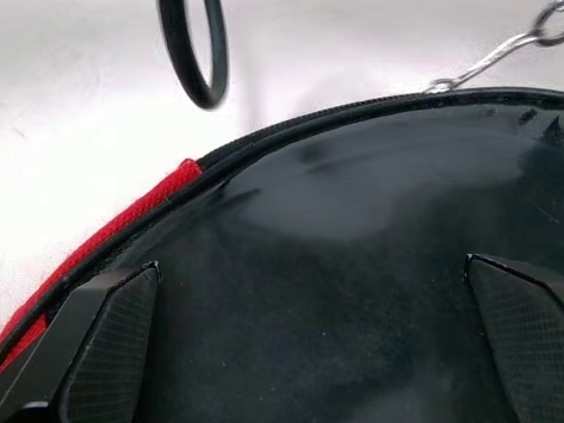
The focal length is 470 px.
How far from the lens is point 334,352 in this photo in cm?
10.0

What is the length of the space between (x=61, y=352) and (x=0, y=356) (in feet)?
0.137

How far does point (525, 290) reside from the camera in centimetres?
8.5

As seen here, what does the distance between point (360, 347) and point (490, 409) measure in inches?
1.08

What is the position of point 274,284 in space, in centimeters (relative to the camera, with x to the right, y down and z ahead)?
(-0.2, 1.7, 10.7)

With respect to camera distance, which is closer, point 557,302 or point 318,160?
point 557,302

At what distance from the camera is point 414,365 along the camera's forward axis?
0.099m

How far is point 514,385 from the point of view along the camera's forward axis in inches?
3.30

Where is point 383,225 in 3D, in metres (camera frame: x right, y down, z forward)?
(0.025, 0.004, 0.117)

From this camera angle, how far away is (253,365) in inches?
3.78

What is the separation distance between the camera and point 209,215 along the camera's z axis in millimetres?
113

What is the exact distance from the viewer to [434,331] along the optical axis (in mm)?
103

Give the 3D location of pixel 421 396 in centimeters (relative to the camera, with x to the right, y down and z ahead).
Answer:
(2.8, 3.8, 9.5)

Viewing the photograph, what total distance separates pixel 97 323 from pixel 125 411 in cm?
1.7

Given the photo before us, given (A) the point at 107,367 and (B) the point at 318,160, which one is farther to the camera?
(B) the point at 318,160

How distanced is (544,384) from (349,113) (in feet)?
0.262

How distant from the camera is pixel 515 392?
8.3 centimetres

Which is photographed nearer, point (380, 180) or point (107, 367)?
point (107, 367)

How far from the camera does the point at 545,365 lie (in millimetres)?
77
